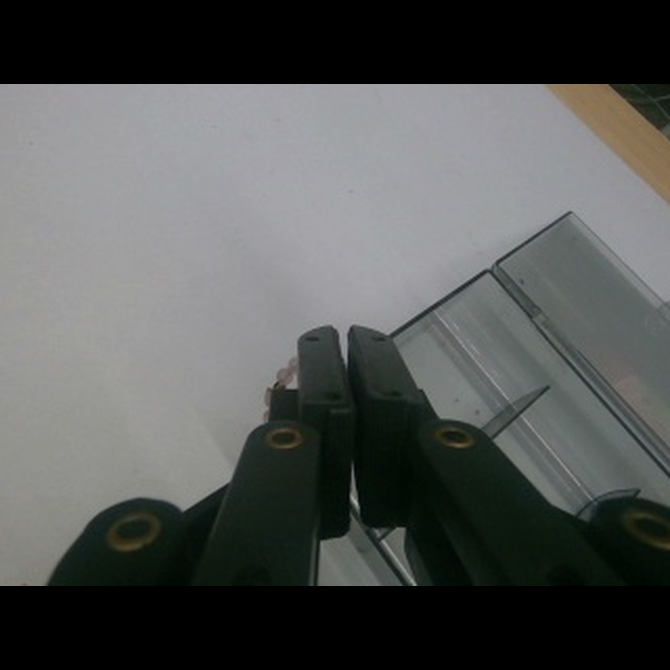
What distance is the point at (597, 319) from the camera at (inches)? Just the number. 11.3
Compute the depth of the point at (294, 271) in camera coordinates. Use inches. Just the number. 9.7
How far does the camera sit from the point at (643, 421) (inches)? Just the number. 10.5
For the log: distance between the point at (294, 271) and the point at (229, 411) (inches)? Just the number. 3.3
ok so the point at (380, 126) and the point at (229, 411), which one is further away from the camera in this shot point at (380, 126)
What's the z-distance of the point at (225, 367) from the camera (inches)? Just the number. 8.5
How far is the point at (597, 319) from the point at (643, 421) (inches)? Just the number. 2.5
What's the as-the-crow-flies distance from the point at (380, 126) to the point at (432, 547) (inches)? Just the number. 11.6
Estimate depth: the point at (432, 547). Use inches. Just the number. 2.6
